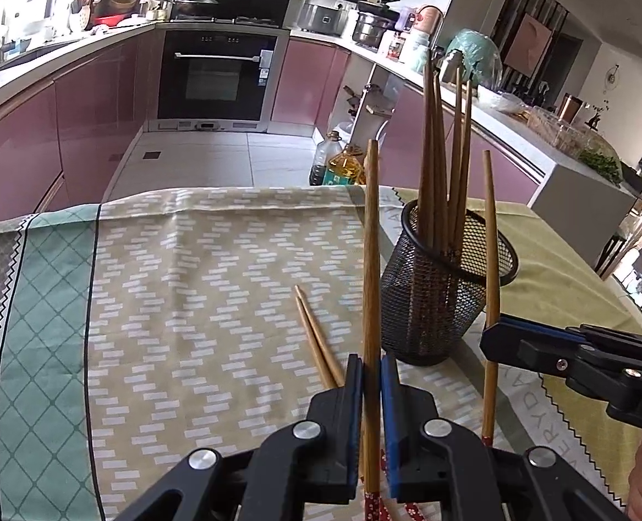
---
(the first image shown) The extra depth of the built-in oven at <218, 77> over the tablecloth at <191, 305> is 173 cm.
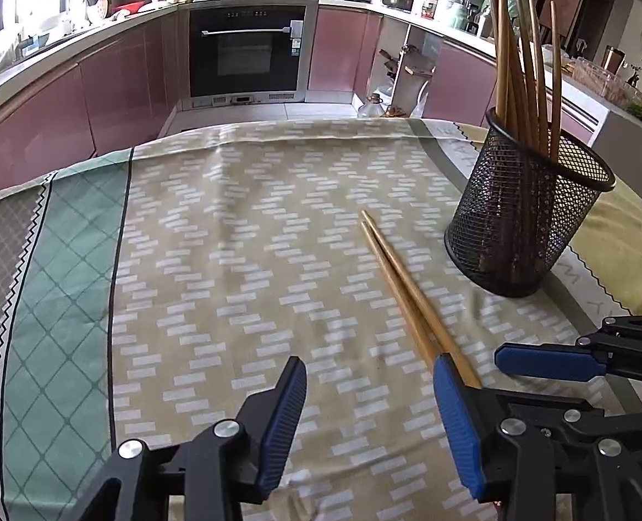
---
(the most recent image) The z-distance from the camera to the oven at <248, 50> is 190 cm.
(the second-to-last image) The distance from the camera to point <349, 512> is 15 cm.
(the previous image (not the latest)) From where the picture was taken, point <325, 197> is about 37 cm away.
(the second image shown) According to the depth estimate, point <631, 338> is 12 cm from the camera.
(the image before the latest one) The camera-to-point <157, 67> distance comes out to 176 cm.
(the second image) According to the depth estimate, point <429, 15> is 141 cm from the camera.
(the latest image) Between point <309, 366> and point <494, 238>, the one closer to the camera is point <309, 366>.
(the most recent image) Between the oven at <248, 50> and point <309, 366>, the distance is 232 cm.
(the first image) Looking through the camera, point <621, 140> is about 337 cm away.
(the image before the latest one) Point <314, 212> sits 35 cm from the camera.
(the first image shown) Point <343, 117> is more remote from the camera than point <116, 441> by 180 cm.
